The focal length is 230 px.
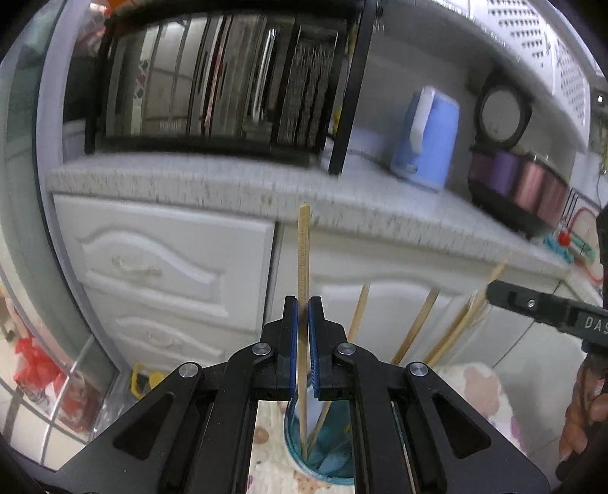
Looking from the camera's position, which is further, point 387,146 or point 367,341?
point 387,146

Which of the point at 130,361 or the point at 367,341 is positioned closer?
the point at 367,341

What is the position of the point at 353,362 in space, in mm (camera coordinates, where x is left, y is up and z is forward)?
(-18, -39, 72)

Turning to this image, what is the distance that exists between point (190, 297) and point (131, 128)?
33.1 cm

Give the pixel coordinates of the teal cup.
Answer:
[323, 452]

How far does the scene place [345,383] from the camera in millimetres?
67

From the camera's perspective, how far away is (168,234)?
29.0 centimetres

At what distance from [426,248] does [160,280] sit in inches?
16.61

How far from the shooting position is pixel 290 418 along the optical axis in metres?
0.155

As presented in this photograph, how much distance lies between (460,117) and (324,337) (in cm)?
81.7

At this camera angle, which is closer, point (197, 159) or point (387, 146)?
point (197, 159)

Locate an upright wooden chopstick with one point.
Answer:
(304, 243)

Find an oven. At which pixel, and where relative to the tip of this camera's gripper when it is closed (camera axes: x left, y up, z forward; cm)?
(213,76), offset (13.3, 29.8, 13.9)

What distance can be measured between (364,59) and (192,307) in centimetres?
48.7

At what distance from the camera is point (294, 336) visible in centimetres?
8.8

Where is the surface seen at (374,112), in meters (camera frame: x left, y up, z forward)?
(-0.224, 0.416, 0.605)

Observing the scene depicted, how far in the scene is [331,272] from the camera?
345mm

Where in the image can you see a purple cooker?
(521,182)

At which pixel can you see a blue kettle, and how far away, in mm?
(426,137), 436 mm

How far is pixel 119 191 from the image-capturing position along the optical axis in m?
0.254

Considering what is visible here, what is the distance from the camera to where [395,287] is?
14.28 inches

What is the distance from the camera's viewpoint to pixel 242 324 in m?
0.380
